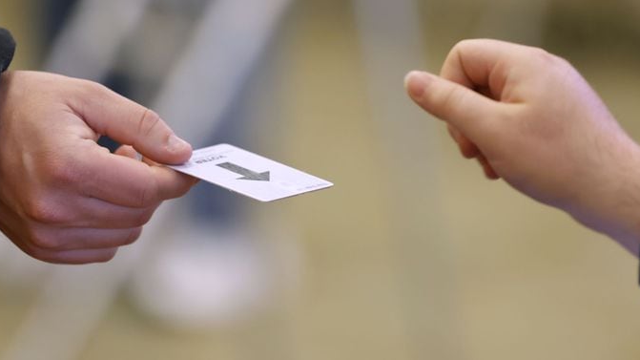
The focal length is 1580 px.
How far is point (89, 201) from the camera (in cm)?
79.6
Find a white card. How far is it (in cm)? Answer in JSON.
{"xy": [248, 173], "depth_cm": 79.5}
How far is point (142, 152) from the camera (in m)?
0.798
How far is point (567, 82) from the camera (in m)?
0.803
